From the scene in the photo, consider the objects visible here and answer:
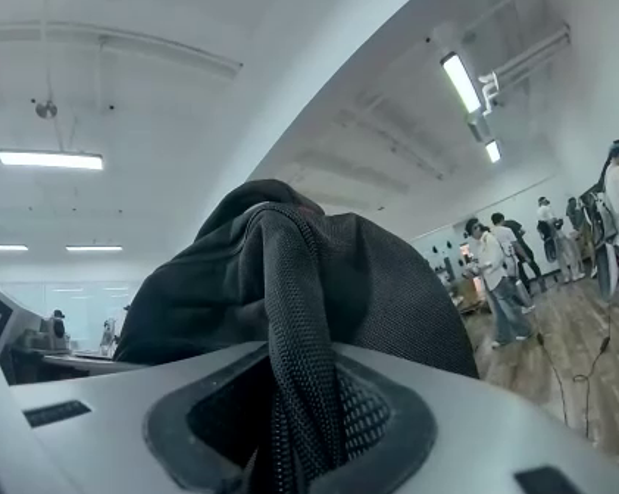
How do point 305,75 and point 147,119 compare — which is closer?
point 305,75

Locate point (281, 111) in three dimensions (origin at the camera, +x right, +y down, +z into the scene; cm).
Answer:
(-17.3, -88.0, 128.1)

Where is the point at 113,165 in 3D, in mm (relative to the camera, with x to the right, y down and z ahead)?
(-3109, -1265, 2658)

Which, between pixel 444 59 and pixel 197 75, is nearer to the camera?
pixel 444 59

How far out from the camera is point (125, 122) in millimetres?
2074

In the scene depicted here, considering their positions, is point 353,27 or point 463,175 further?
point 463,175

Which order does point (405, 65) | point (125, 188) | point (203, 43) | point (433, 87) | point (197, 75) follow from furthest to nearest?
point (125, 188) → point (433, 87) → point (405, 65) → point (197, 75) → point (203, 43)

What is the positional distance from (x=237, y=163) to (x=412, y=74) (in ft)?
8.372

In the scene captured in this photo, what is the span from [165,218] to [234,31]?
450.3 cm

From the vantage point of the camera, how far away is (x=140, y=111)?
2.009 meters

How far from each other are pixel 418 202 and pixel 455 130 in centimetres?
287.0

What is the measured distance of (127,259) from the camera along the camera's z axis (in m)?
4.656

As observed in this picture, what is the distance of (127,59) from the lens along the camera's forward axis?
4.458 feet

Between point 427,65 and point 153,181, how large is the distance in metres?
4.653

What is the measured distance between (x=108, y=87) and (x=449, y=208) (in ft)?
24.341

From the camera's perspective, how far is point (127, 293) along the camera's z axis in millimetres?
4501

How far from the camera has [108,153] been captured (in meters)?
2.396

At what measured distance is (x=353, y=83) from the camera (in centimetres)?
99.7

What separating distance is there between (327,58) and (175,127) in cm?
251.3

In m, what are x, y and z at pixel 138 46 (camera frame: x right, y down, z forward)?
(-1.443, -1.707, 1.152)

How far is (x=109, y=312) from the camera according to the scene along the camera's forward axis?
160.43 inches

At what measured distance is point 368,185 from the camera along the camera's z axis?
5493 mm

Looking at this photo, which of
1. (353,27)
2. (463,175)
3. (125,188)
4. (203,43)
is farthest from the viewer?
(463,175)
